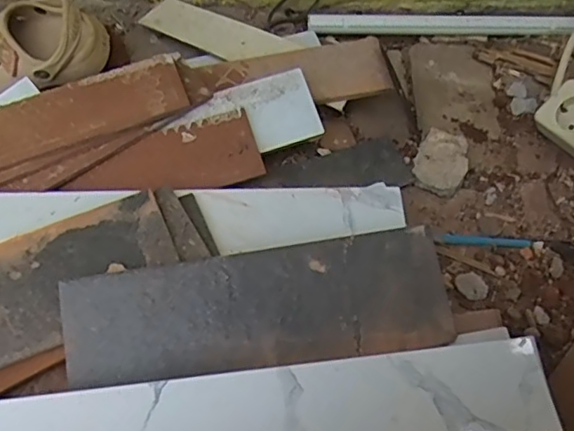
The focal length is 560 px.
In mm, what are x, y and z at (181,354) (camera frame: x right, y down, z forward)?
(-77, 102, 406)

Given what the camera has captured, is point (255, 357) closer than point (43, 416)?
No

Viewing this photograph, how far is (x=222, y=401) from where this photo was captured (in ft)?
1.156

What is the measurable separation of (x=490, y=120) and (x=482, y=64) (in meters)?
0.078

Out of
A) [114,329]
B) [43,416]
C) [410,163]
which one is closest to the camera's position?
[43,416]

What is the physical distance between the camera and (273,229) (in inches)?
19.27

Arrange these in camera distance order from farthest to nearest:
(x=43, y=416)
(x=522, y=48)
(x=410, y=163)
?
1. (x=522, y=48)
2. (x=410, y=163)
3. (x=43, y=416)

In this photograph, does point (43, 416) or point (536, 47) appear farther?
point (536, 47)

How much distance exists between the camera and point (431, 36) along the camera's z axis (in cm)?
67.4

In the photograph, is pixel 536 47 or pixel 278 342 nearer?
pixel 278 342

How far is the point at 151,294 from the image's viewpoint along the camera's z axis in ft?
1.366

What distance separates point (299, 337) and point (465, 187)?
0.869 ft

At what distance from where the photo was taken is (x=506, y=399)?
359 millimetres

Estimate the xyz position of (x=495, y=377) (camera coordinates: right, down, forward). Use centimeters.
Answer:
(13.7, 10.6, 36.5)

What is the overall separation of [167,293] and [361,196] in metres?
0.196

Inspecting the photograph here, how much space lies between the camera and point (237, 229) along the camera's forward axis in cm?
48.4

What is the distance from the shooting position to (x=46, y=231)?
1.462 feet

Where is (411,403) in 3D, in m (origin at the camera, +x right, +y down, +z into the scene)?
(0.079, 0.120, 0.355)

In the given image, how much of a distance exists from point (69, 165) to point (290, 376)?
0.285 meters

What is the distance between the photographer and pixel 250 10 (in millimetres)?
676

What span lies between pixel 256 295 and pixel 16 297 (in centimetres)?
18.0

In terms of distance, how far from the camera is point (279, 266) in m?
0.439

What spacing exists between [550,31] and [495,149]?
0.619 ft
